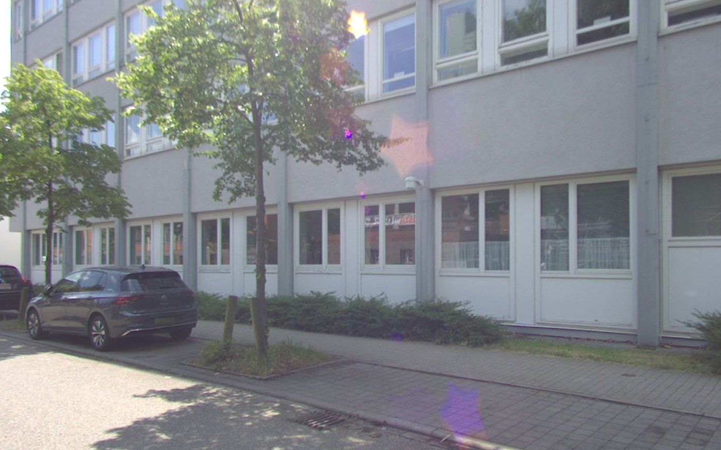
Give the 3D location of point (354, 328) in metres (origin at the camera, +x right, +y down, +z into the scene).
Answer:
(-0.11, 2.01, 10.20)

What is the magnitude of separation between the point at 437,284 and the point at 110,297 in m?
6.64

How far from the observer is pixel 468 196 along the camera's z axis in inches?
491

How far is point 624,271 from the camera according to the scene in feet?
30.8

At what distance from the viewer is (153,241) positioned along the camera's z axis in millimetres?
19280

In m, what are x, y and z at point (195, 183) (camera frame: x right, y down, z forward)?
(-5.43, -1.31, 17.39)

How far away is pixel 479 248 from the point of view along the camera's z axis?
11.1 m

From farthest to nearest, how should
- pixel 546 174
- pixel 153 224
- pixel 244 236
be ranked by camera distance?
pixel 153 224 → pixel 244 236 → pixel 546 174

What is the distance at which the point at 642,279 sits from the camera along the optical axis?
8.96m

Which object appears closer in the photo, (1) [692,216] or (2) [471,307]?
(1) [692,216]

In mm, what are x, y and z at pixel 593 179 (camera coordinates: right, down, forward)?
(4423, -828, 9828)

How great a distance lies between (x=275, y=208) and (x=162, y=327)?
6.48 m

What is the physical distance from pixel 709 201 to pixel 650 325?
2277 mm

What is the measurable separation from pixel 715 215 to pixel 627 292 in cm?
187

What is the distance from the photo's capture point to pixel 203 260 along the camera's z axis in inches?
695

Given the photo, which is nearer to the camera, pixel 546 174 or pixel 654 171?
pixel 654 171

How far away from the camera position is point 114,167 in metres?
13.8

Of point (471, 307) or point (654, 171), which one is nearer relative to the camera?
point (654, 171)

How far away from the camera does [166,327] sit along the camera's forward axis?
367 inches

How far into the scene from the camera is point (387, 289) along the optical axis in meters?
12.6

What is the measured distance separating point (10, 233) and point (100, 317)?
27.6 metres

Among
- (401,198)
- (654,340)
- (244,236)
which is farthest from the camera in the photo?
(244,236)

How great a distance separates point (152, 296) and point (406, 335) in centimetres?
461
